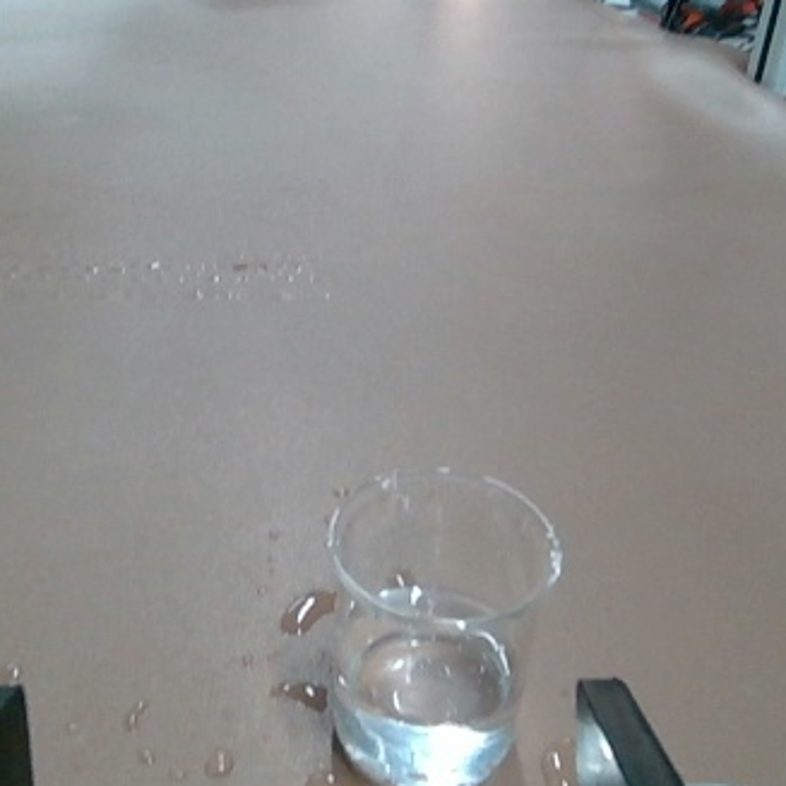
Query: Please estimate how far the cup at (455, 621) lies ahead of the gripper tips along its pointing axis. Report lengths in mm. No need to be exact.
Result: 67 mm
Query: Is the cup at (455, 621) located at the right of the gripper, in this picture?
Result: Yes
